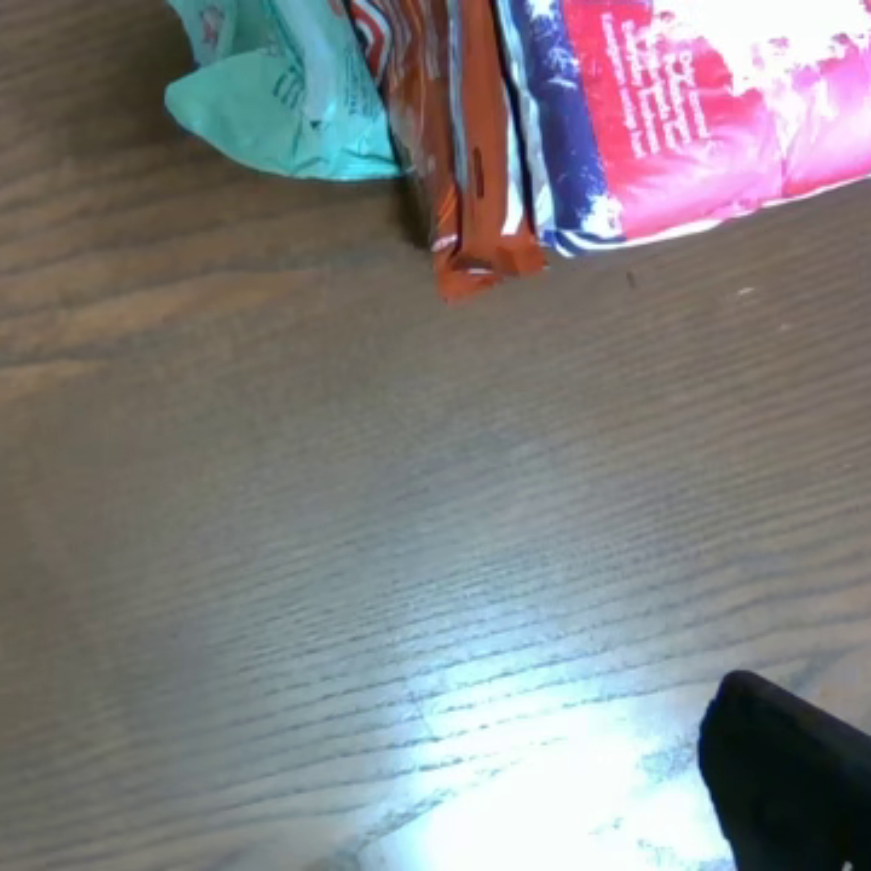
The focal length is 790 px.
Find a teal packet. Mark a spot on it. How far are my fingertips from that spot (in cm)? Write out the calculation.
Where the fingertips would meet: pixel (314, 715), depth ≈ 9.5 cm
Teal packet: pixel (277, 100), depth ≈ 22.0 cm
Forward = object depth - fingertip depth = 22.0 - 9.5 = 12.5 cm
Right of the fingertips ≈ -1.2 cm
Down from the fingertips ≈ -12.8 cm
Straight-line distance = sqrt(forward^2 + right^2 + down^2) = sqrt(12.5^2 + (-1.2)^2 + (-12.8)^2) = 17.9 cm
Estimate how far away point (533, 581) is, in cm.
27.1
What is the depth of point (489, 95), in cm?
22.8
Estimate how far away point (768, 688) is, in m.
0.086
